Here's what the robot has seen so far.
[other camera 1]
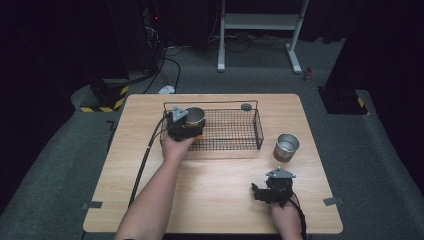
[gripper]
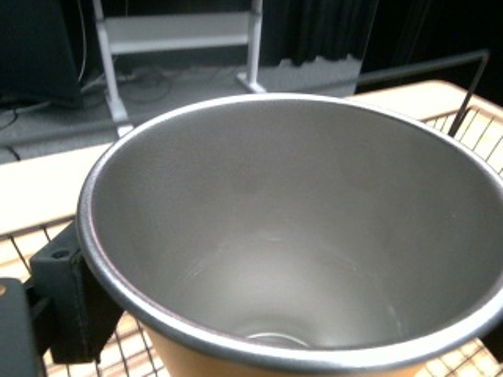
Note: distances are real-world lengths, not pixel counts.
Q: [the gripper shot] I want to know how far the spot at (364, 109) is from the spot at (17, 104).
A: 1868 mm
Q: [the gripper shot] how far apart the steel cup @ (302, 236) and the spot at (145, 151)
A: 62 mm
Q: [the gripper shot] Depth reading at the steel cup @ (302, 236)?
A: 117 mm
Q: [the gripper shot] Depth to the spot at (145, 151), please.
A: 79 mm
